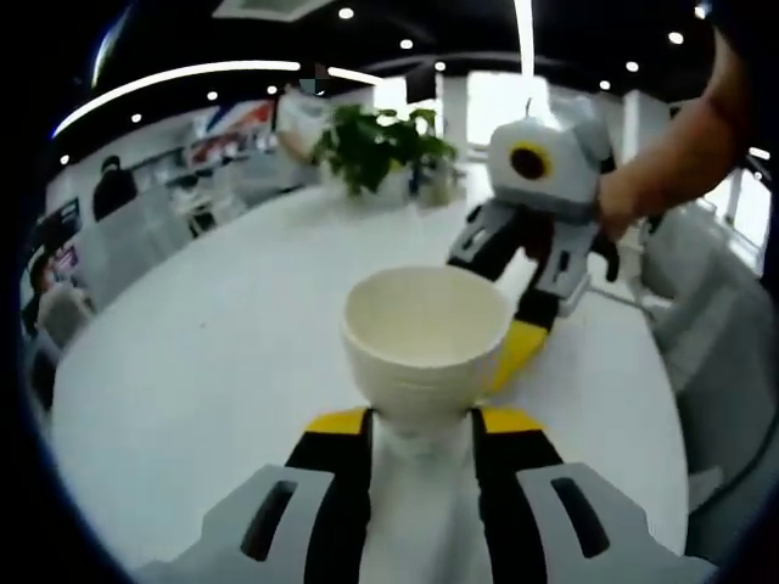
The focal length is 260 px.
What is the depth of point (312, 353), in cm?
24.9
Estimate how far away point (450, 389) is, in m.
0.09
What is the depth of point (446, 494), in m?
0.14
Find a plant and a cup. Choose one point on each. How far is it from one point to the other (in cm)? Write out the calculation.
Plant: pixel (363, 142), depth: about 51.6 cm
Cup: pixel (426, 327), depth: about 13.4 cm
Gap across the image: about 39.7 cm
Depth gap = 51.6 - 13.4 = 38.2 cm
Straight-line distance = sqrt(gap across the image^2 + depth gap^2) = sqrt(39.7^2 + 38.2^2) = 55.1 cm
